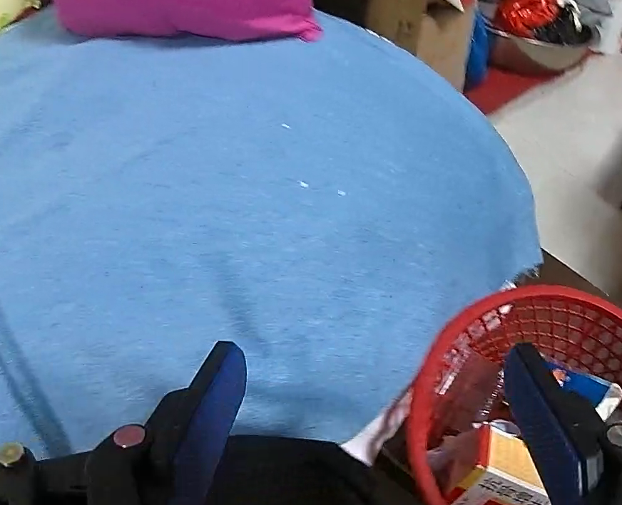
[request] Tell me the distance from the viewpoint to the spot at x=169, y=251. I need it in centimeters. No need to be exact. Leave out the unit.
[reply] 27
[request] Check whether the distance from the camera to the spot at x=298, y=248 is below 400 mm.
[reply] yes
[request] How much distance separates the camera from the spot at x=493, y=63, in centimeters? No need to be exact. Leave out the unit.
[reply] 117
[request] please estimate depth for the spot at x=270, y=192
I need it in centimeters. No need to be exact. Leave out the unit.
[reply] 30
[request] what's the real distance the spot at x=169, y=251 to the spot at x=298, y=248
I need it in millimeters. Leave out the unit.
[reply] 82
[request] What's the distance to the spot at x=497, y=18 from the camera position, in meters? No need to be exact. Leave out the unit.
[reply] 1.04
